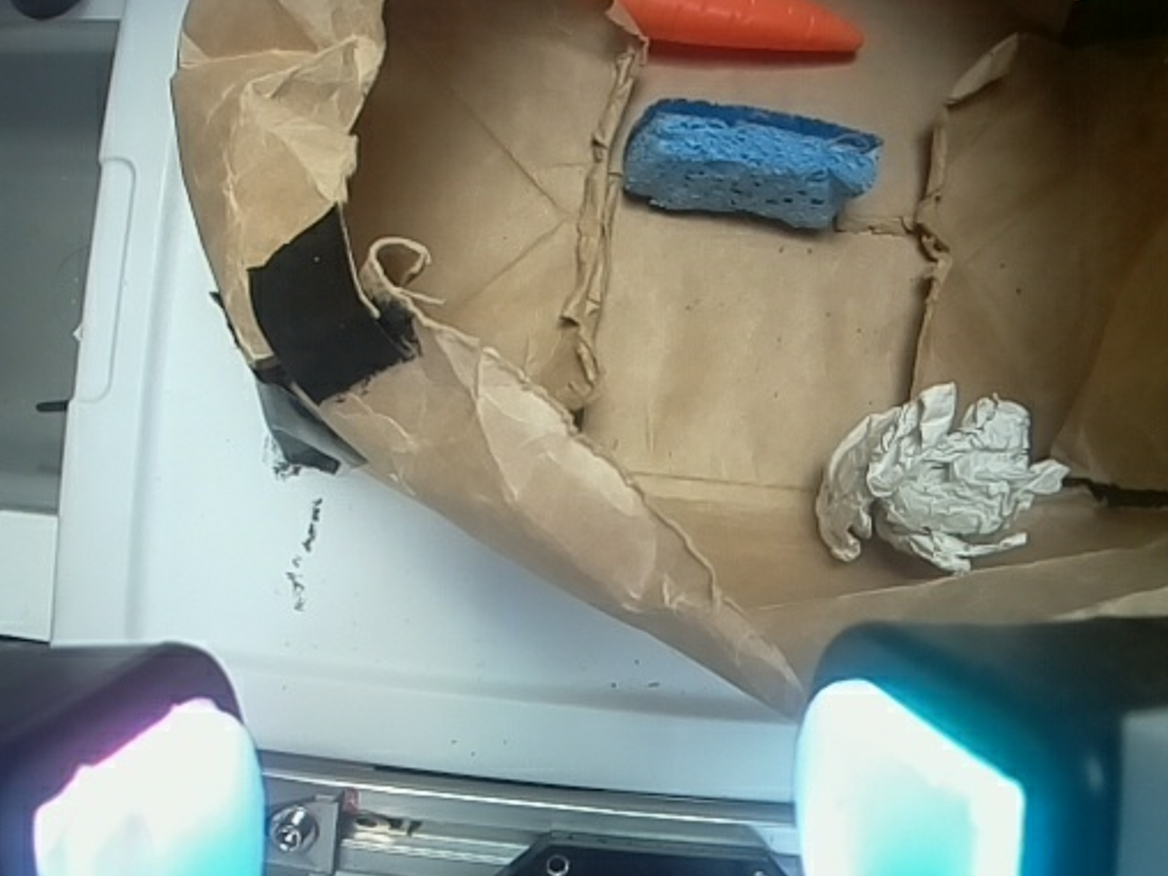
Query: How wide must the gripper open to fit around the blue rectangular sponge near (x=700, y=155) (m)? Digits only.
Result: 0.030
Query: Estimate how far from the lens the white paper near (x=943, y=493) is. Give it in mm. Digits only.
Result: 178
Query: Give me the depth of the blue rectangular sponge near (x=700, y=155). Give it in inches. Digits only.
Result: 8.4
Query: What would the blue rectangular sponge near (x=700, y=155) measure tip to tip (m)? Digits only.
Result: 0.071
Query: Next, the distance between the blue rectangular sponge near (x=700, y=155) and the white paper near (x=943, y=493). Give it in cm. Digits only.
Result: 11.2
